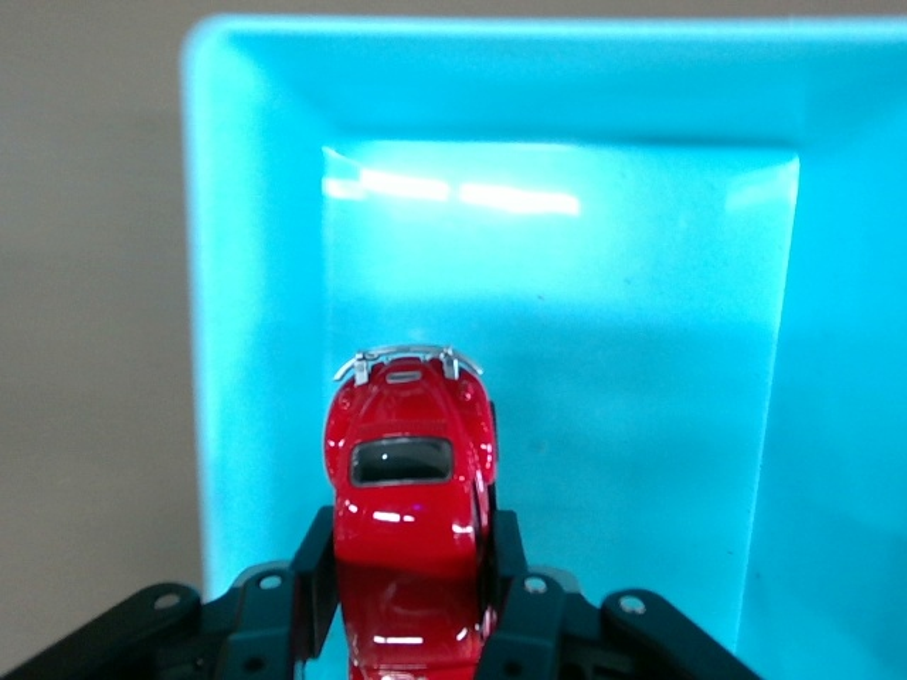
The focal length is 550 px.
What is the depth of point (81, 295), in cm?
27.8
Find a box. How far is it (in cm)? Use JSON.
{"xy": [646, 216], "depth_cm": 25.2}
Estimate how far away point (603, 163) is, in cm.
24.9
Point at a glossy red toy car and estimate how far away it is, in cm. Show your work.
Location: (411, 446)
Opposite edges: (335, 512), (489, 512)
Apparent size = 489 - 335 = 154 px
True size: about 3.8 cm
Depth = focal length * true size / apparent size = 550 * 3.8 / 154 = 13.6 cm
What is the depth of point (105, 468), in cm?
29.3
